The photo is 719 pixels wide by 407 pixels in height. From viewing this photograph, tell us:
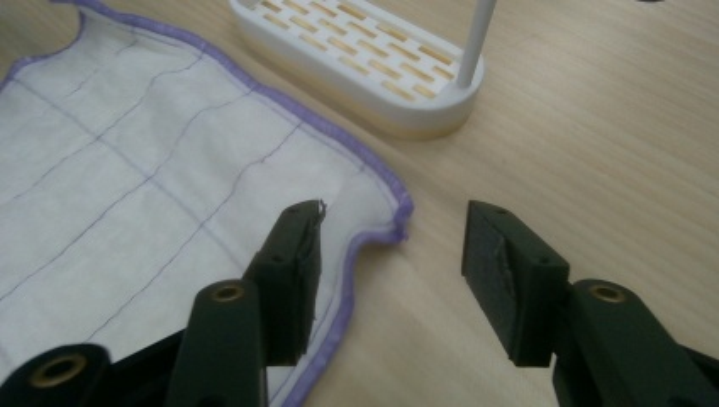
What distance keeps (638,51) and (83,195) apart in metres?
0.338

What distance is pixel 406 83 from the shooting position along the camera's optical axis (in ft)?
0.680

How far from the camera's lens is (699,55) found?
228 millimetres

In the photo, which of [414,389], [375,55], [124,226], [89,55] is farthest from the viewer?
[89,55]

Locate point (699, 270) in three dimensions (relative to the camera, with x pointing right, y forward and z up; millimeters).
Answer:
(157, 169, -31)

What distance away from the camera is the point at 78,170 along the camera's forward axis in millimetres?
202

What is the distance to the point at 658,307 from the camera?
0.162 m

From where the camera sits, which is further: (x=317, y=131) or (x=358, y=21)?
(x=358, y=21)

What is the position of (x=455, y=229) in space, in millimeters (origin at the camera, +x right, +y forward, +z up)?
(47, 181, -13)

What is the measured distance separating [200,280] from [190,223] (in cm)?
3.2

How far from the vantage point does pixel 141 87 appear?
0.229 metres

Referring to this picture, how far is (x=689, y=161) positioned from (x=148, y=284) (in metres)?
0.282

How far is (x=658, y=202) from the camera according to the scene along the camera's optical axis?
7.26 inches

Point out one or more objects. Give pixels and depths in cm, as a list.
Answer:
- rack (356,58): 21.7 cm
- cloth (128,170): 20.2 cm

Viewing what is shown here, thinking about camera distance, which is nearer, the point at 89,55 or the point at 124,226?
the point at 124,226

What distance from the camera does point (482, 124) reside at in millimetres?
209

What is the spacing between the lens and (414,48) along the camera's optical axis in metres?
0.220

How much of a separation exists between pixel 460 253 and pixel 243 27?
0.188m
